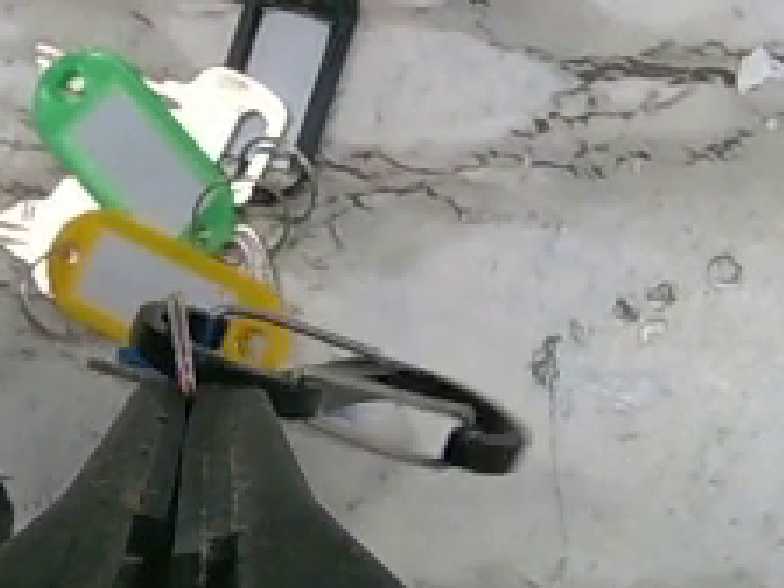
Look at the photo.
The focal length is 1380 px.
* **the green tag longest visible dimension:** 48 mm
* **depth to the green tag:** 263 mm
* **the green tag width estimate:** 21 mm
